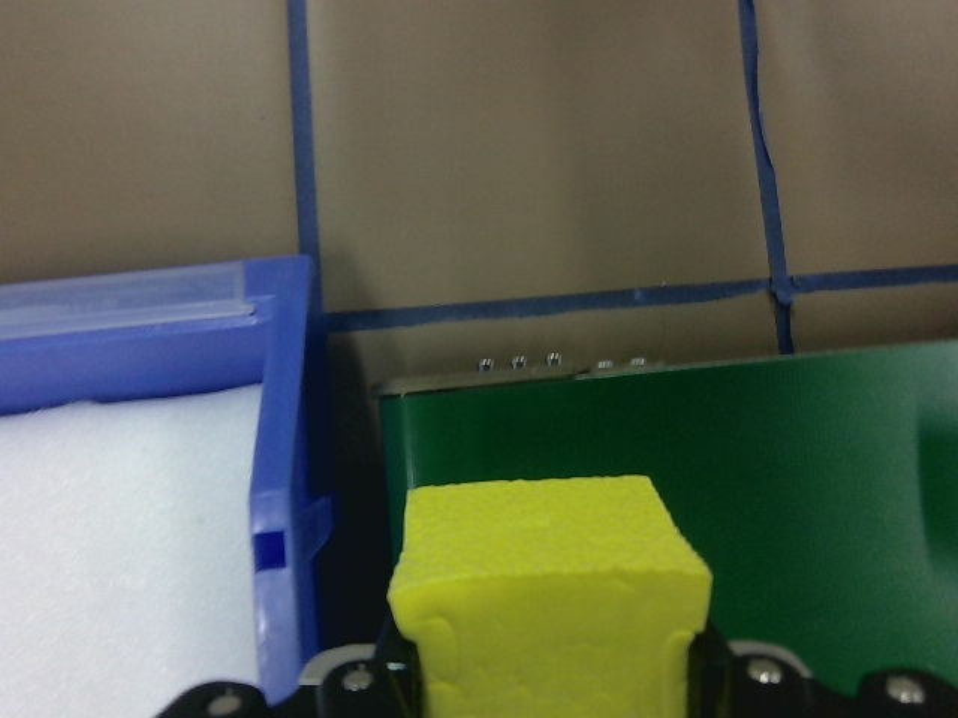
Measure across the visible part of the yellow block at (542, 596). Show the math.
Actual size: about 5.8 cm
Endpoints: (388, 596), (710, 596)
Apparent size = 710 - 388 = 322 px
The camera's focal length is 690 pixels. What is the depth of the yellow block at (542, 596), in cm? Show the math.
Distance = focal length * actual size / apparent size = 690 * 5.8 / 322 = 12.4 cm
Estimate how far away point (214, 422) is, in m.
0.290
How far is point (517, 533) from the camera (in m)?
0.139
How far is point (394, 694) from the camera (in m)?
0.105
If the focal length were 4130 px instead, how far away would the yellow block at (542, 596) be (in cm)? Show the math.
Distance = focal length * actual size / apparent size = 4130 * 5.8 / 322 = 74.4 cm
